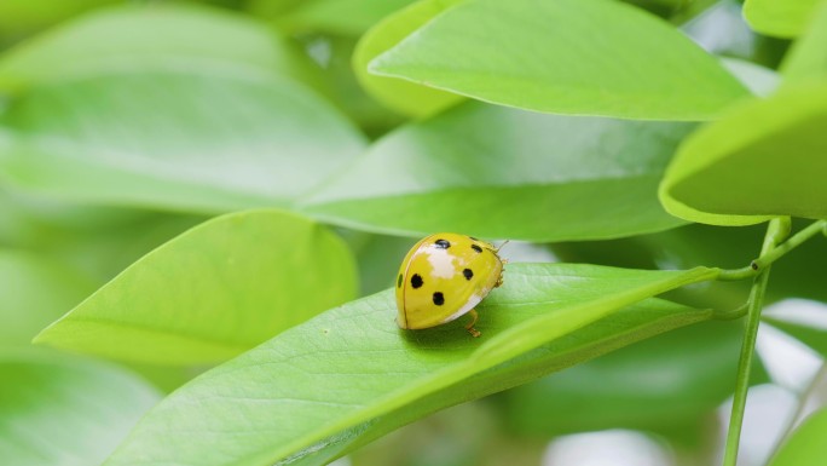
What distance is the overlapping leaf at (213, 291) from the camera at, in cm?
9.6 cm
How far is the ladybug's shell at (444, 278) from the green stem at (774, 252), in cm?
2.0 cm
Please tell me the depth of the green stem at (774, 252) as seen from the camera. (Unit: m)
0.085 m
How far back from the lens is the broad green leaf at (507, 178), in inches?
4.0 in
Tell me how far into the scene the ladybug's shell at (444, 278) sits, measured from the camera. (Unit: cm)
9.3 cm
